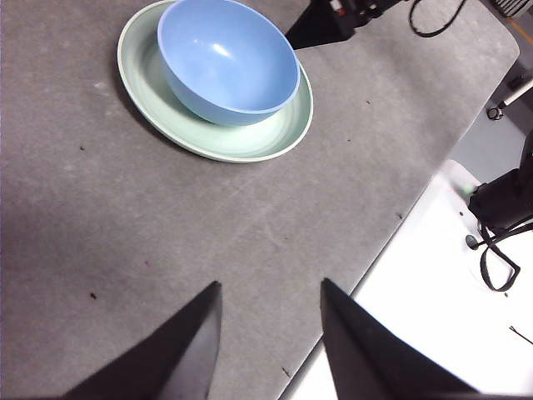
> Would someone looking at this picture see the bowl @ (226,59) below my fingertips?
No.
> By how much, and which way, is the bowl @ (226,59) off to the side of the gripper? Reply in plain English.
5.1 centimetres to the left to line up with the bowl @ (226,59).
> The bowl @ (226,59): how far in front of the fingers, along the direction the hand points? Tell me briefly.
Looks like 33.3 centimetres.
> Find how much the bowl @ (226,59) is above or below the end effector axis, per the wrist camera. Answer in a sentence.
Moving 7.0 centimetres up aligns it.
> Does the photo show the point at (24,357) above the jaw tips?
No.
